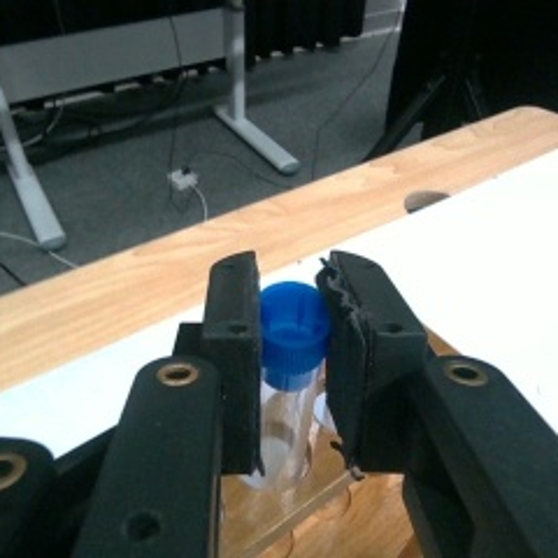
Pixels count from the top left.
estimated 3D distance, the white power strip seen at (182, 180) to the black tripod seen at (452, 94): 31.6 inches
